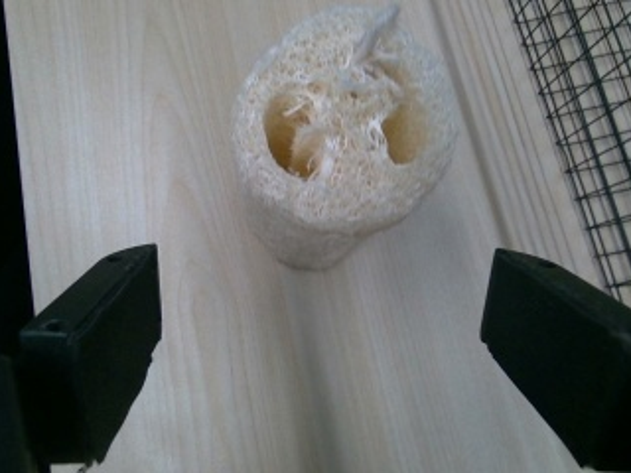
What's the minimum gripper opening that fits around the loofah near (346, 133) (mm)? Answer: 61 millimeters
